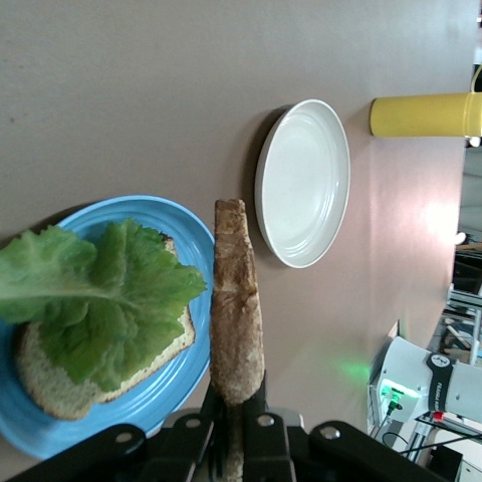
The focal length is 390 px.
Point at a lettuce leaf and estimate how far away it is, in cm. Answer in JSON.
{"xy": [110, 300], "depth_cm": 26.6}
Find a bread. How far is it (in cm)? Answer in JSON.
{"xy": [67, 401], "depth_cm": 27.6}
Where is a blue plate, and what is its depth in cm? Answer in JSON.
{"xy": [38, 434], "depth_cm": 26.2}
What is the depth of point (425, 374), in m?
0.87
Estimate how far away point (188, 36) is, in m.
0.33
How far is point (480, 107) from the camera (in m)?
0.56
